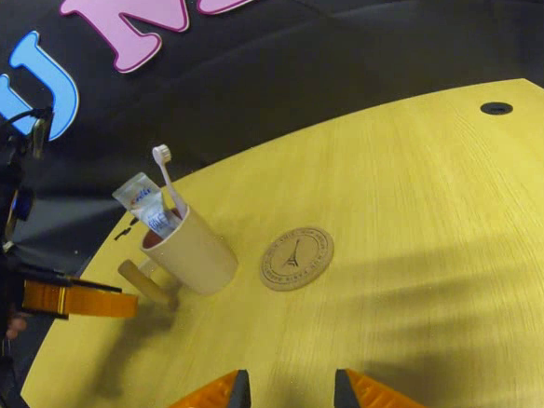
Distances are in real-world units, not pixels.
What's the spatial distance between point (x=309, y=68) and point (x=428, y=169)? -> 30.9 centimeters.
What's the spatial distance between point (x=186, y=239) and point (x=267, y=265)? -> 9.6 centimeters.
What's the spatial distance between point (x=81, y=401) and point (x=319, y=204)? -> 49.0 centimeters.
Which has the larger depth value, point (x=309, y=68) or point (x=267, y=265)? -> Point (x=309, y=68).
